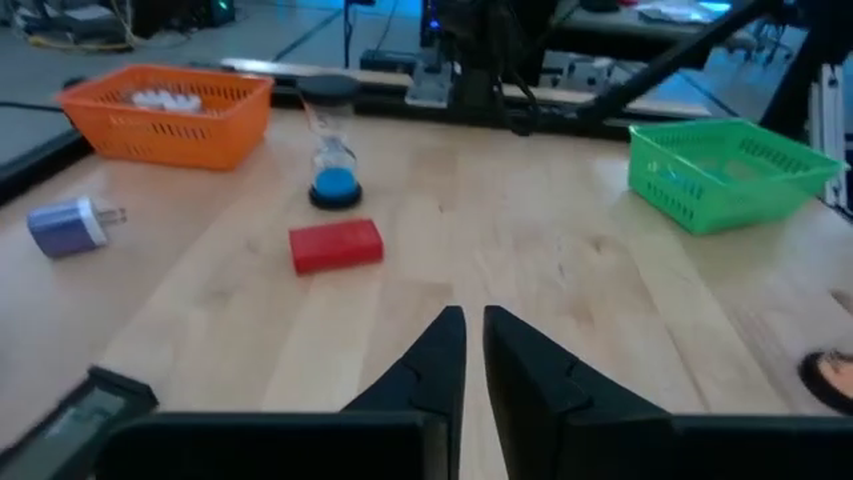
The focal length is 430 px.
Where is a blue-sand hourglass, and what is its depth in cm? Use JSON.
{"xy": [327, 91], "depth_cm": 30.1}
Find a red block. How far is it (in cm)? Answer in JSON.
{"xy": [336, 246], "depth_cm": 29.5}
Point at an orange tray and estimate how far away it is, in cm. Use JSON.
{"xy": [208, 139], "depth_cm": 36.5}
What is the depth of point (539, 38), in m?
0.65
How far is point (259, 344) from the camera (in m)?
0.24
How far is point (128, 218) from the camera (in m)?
0.33
